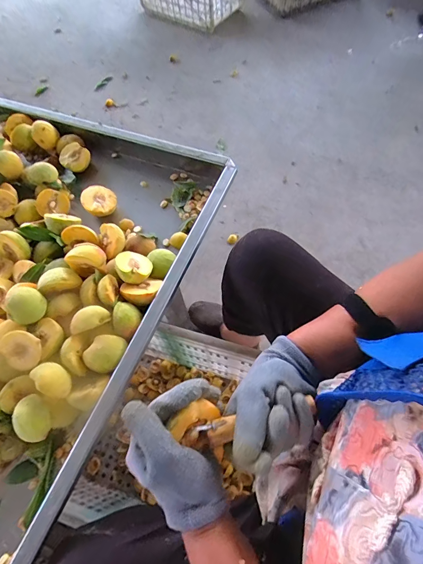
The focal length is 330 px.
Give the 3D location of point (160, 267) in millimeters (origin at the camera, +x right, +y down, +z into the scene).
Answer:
(-87, -24, 556)

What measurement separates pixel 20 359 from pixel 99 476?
493mm

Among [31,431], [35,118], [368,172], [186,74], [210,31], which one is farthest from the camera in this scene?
[210,31]

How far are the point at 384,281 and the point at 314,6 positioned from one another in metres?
2.36

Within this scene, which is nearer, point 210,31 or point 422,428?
point 422,428

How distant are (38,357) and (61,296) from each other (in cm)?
9.7

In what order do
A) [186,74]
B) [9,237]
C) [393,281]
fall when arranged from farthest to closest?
[186,74] > [9,237] > [393,281]

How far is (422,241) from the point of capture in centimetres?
105.4

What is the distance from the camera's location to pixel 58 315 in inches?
20.07

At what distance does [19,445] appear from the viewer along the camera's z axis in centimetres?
45.8

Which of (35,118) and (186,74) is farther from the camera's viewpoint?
(186,74)

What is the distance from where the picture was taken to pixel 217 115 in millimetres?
1438

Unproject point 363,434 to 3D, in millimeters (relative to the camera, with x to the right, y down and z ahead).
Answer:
(126, 127, 273)

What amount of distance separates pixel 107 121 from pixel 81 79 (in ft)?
1.30

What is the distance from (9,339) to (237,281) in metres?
0.34

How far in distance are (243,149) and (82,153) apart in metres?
0.78

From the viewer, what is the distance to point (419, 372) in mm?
257

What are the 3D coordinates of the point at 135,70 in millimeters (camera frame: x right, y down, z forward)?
(-381, -1065, 1658)

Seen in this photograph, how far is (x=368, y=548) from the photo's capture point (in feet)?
0.70

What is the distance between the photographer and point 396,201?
3.676 ft

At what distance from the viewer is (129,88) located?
1600 mm

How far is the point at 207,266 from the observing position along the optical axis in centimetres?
101.8

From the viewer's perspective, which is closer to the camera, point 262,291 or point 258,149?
point 262,291
